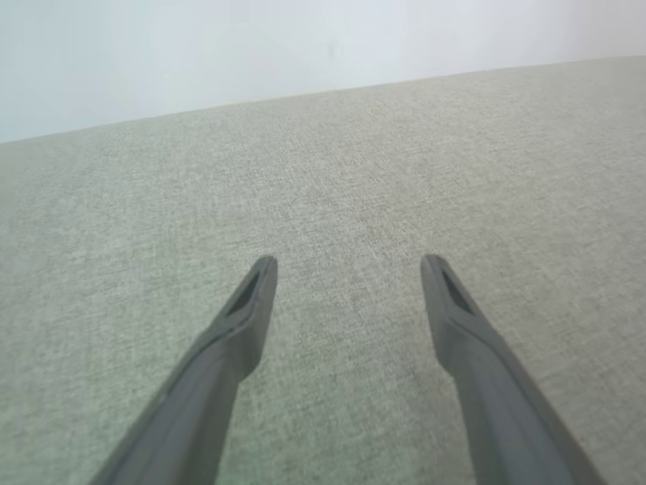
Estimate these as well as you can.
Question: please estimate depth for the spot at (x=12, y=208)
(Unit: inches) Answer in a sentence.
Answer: Relative to the camera, the spot at (x=12, y=208) sits at a depth of 7.5 in.

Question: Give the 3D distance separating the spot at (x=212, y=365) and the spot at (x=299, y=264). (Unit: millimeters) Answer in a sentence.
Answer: Measured in 3D, the distance from the spot at (x=212, y=365) to the spot at (x=299, y=264) is 76 mm.

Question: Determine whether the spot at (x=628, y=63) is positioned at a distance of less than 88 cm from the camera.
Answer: yes

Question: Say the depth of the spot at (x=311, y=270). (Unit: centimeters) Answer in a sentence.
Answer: The spot at (x=311, y=270) sits 14.2 cm from the camera.

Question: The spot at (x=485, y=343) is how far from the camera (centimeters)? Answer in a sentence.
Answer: The spot at (x=485, y=343) is at a depth of 7.4 cm.

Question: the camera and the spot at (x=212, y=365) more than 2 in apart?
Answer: yes

